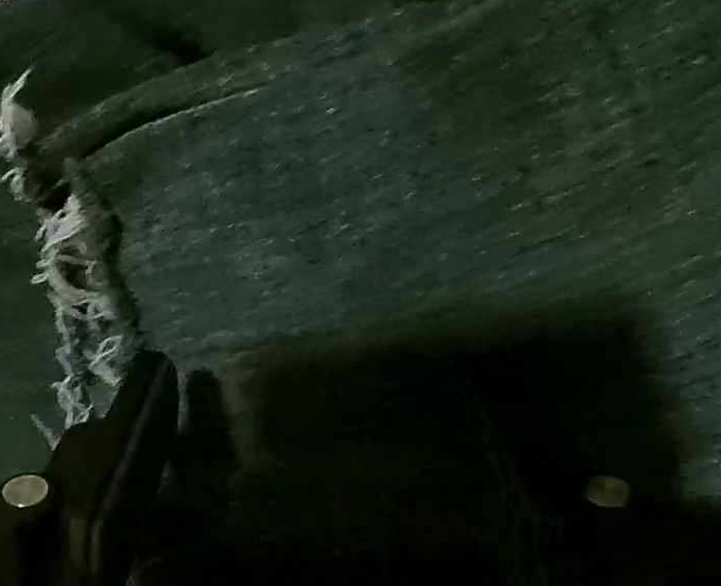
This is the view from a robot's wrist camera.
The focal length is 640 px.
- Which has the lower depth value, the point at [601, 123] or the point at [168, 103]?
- the point at [601, 123]
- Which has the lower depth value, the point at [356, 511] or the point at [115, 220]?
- the point at [356, 511]
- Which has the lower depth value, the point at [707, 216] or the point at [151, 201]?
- the point at [707, 216]
